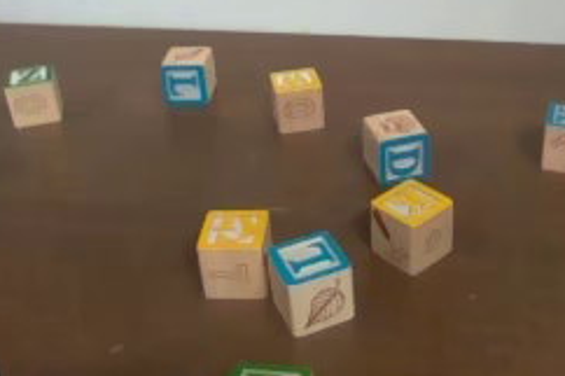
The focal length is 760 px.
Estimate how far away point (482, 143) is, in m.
0.483
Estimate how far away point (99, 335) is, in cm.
34.2
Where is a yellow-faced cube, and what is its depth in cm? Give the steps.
Pixel: (409, 209)
Opposite edges: (412, 180), (412, 274)
Apparent size = 274 − 180 = 94 px
Actual size ≈ 4.6 cm
Depth = focal length × actual size / apparent size = 760 × 4.6 / 94 = 37.2 cm
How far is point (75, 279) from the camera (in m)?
0.375
